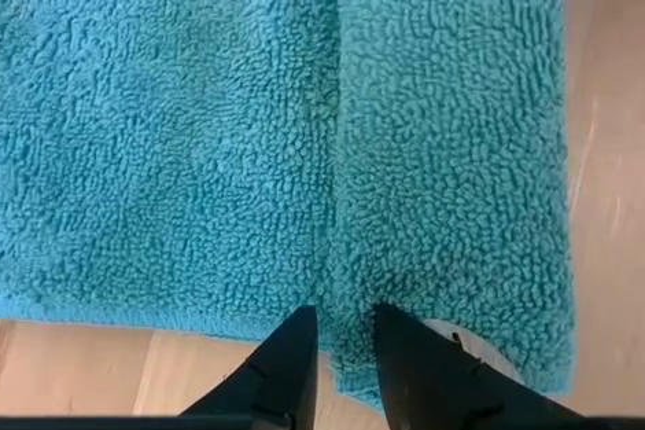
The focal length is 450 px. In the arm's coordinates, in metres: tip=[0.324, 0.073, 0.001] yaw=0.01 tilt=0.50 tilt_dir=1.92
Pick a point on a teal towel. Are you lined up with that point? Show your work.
Teal towel: at (201, 164)
Where the gripper would land: (339, 328)
Gap right in the picture ≈ -0.037 m
Gap up in the picture ≈ 0.044 m
Picture right, in the arm's axes = (cos(yaw), sin(yaw)) = (cos(0.01), sin(0.01)) = (1.000, 0.010)
Picture up, in the arm's axes = (-sin(yaw), cos(yaw)) = (-0.010, 1.000)
Move = gap right × picture right + gap up × picture up = -0.037 × (1.000, 0.010) + 0.044 × (-0.010, 1.000) = (-0.037, 0.044) m
New position = tip + move = (0.324, 0.073) + (-0.037, 0.044) = (0.287, 0.117) m
Length of the move = √((-0.037)² + 0.044²) = 0.057 m
Lined up (within 0.02 m)? 0.057 ≥ 0.02, so no
